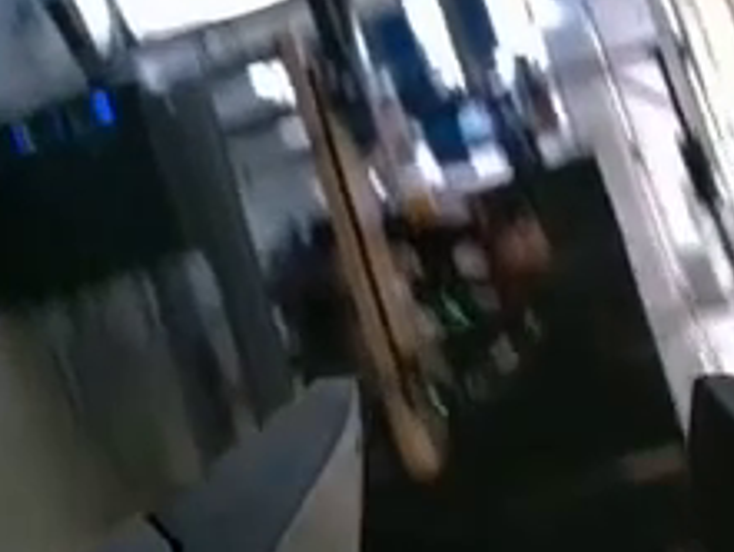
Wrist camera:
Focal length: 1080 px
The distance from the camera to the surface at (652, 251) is 3.7 m.
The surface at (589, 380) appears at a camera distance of 3.3 m.
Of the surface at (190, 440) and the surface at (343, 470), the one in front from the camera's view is the surface at (343, 470).
